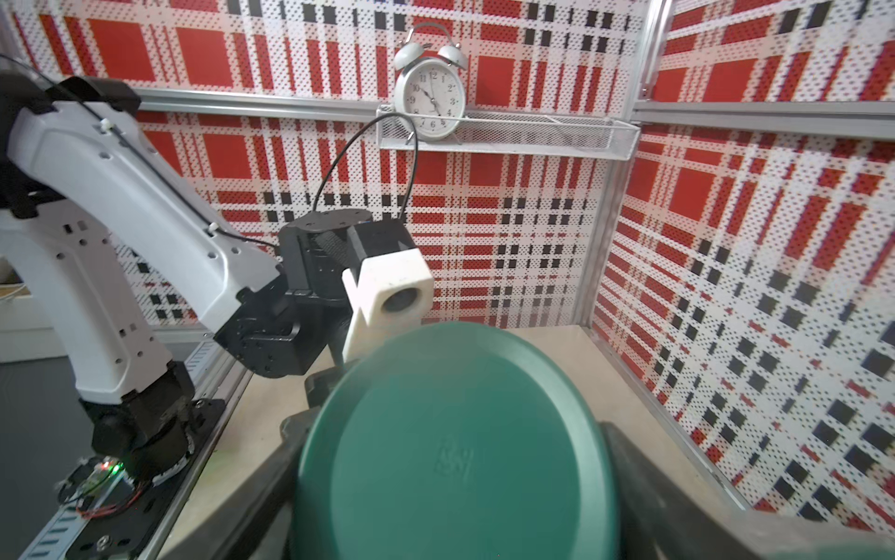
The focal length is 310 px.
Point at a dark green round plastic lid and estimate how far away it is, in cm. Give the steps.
Location: (455, 461)
Edges: (307, 441), (602, 441)
Size in pixels = 602 - 307 = 295 px
Real size ≈ 7.6 cm
Distance from the camera = focal length * real size / size in pixels = 310 * 7.6 / 295 = 8.0 cm
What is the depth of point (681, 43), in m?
0.534
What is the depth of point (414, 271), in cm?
15.2
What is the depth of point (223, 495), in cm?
39.8
